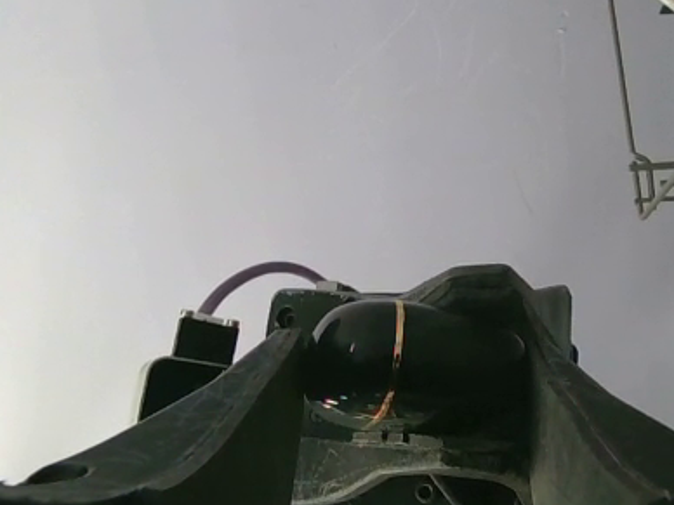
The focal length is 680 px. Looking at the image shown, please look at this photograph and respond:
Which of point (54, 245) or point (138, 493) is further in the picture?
point (54, 245)

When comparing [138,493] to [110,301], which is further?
[110,301]

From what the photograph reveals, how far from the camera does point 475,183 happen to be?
2.223ft

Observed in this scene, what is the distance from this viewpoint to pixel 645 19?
0.621m

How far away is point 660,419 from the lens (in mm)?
696

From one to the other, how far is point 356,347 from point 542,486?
0.045 m

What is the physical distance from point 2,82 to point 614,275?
644 mm

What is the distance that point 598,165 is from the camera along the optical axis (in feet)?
2.151

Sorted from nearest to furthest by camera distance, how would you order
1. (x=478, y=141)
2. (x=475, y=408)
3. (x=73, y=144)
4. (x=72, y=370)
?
1. (x=475, y=408)
2. (x=478, y=141)
3. (x=73, y=144)
4. (x=72, y=370)

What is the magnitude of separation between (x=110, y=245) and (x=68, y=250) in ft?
0.148

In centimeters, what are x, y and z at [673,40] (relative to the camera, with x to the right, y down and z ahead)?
(32.1, -20.4, 62.0)

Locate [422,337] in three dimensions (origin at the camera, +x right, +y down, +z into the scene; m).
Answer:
(0.017, 0.017, 0.132)

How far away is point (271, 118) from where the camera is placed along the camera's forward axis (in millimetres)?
693

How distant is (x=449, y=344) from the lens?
0.430ft

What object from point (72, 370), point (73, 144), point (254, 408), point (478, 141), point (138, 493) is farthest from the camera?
point (72, 370)

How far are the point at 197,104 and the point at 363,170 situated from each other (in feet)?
0.578

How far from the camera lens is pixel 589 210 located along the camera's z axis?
26.19 inches

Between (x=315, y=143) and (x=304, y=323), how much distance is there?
489mm

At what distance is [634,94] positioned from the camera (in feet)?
2.084

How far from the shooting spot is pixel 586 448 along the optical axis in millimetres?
88

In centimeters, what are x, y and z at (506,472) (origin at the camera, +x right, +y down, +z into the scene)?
(3.6, 4.8, 14.2)

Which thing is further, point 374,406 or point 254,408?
point 374,406

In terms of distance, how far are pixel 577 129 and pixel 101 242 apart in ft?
1.638
